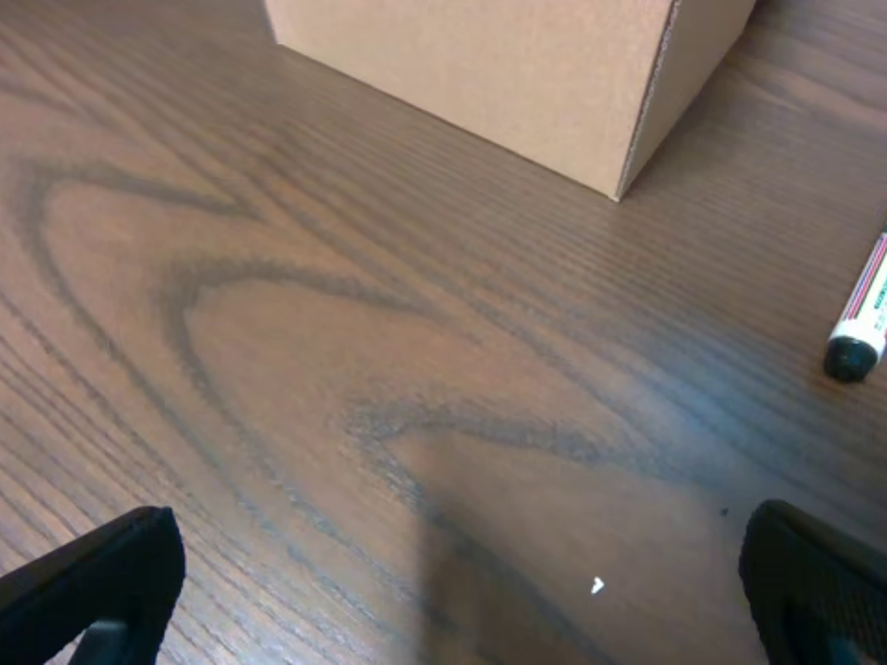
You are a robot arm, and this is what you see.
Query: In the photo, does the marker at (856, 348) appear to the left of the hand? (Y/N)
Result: N
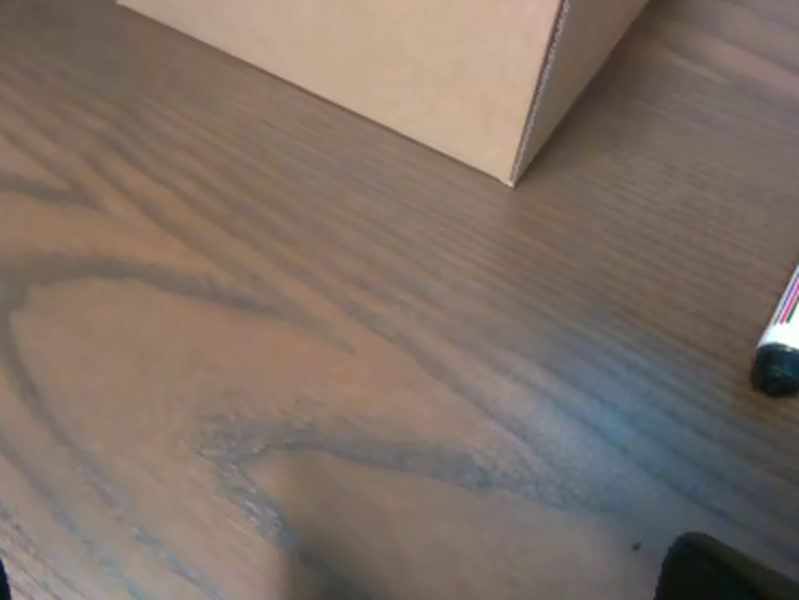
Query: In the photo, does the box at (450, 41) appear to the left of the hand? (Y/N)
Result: N
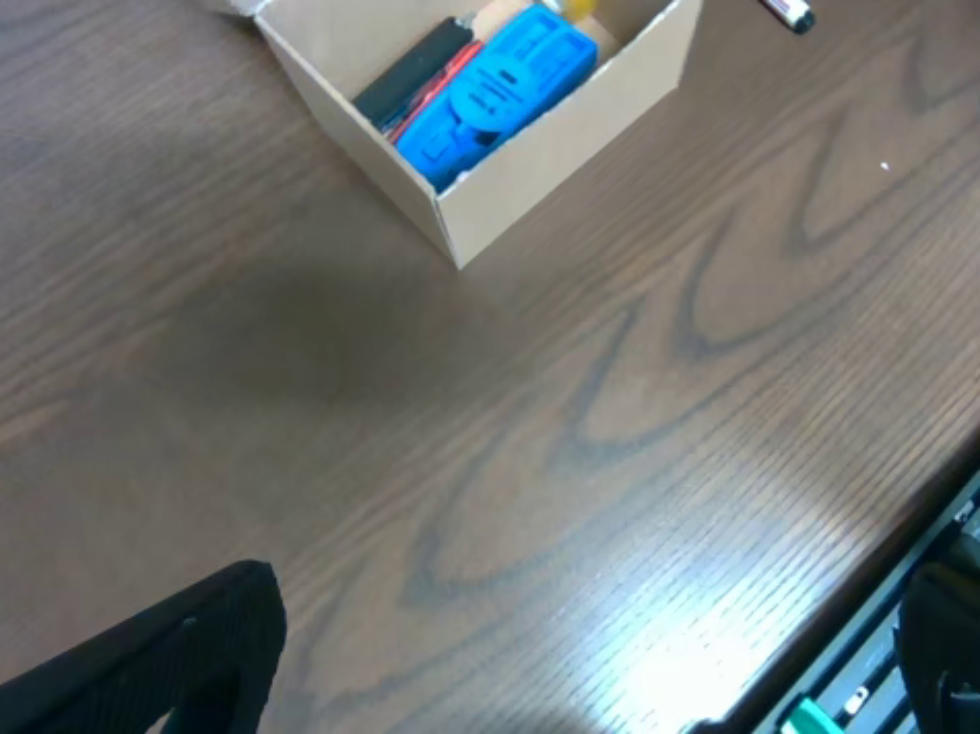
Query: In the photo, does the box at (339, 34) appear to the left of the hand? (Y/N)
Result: Y
